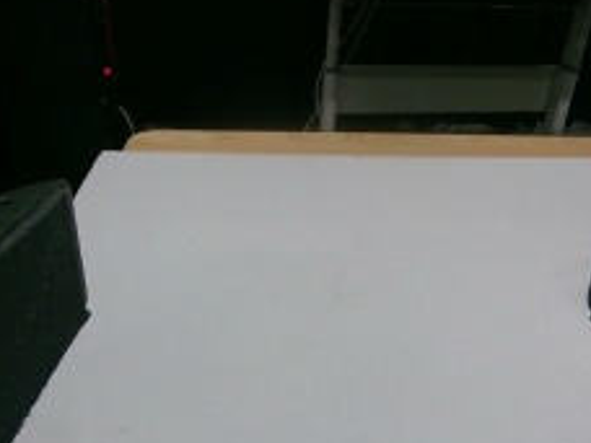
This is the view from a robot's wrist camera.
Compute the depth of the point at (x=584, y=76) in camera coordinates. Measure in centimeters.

Estimated at 227.6 cm.

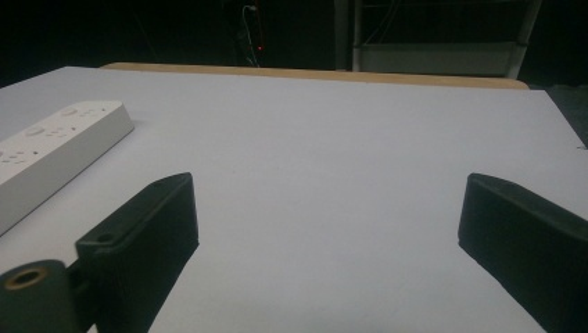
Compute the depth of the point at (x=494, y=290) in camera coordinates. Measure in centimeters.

Estimated at 15.4 cm.

